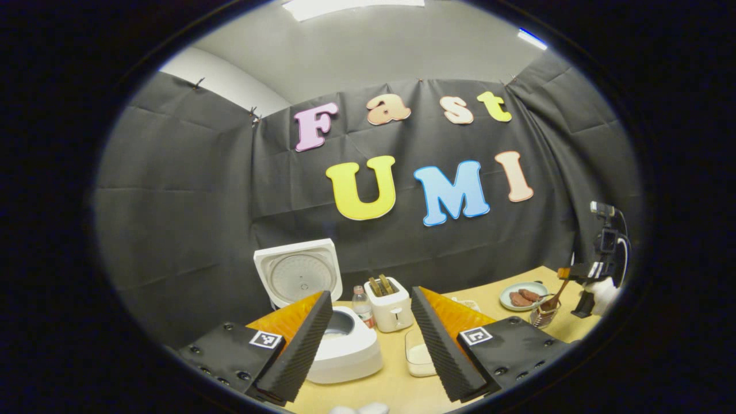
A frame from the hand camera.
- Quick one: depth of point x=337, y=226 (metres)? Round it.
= 0.94
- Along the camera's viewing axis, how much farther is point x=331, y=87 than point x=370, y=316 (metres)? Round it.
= 1.52
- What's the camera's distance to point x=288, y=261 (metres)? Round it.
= 0.50
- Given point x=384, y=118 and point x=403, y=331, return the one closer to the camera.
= point x=403, y=331
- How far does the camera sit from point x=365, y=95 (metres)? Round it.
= 0.97
